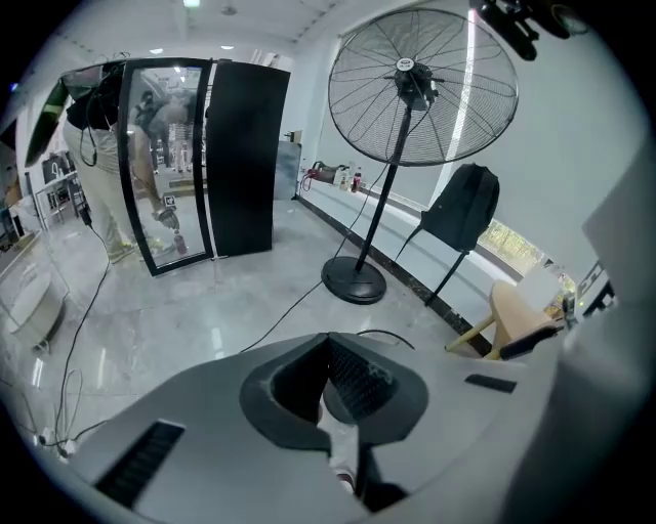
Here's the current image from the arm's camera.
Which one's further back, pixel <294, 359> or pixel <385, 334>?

Probably pixel <385, 334>.

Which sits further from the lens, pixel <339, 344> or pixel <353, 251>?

My answer is pixel <353, 251>.

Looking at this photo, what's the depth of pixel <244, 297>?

Pixel <244, 297> sits about 669 millimetres away.

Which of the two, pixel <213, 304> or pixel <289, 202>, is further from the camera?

Pixel <289, 202> is farther.

